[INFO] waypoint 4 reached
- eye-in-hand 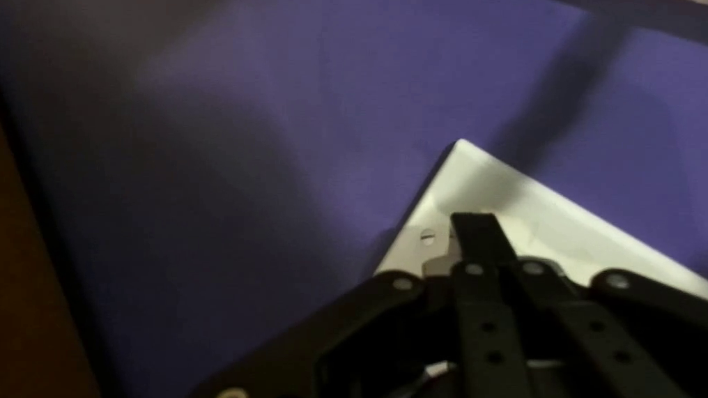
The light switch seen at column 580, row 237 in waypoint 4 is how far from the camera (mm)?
158mm

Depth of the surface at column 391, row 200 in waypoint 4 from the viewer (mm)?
213mm

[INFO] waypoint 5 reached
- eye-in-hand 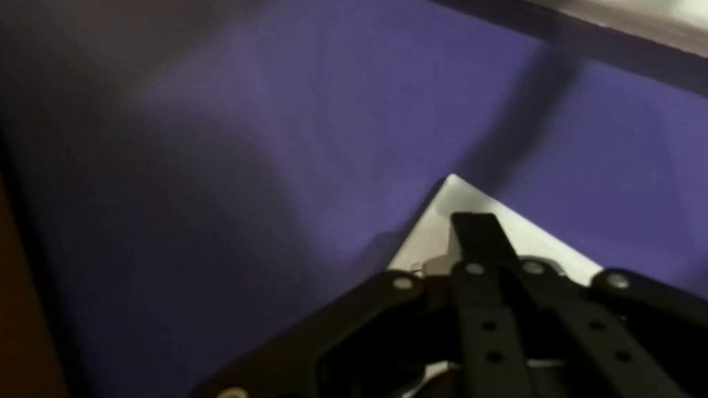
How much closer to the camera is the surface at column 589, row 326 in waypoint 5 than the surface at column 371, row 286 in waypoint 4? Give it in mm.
25mm

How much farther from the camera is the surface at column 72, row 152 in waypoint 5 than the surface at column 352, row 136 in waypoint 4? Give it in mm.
196mm

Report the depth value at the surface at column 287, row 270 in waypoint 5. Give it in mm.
242mm

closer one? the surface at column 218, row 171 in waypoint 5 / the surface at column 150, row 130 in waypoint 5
The surface at column 218, row 171 in waypoint 5

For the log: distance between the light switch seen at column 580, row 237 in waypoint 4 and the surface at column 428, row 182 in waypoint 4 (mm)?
64mm

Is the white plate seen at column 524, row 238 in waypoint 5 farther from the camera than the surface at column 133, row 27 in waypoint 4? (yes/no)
No

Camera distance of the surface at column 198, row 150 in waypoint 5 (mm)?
317mm

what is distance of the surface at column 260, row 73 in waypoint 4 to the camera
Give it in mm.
293mm

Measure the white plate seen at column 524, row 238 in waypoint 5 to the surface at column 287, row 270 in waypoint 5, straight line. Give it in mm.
115mm

